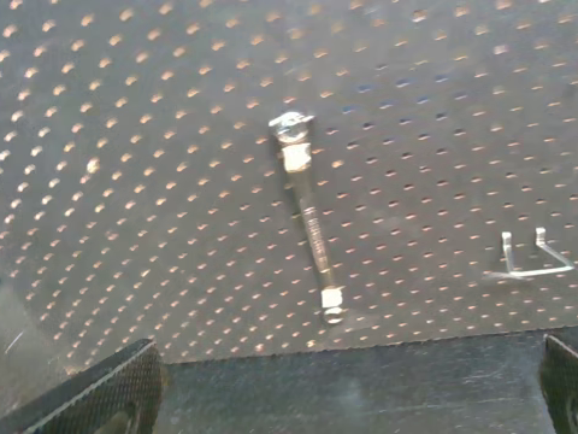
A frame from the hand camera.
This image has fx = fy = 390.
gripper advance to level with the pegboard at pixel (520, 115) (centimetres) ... 21.2
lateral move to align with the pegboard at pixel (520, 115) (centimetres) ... right: 11.1
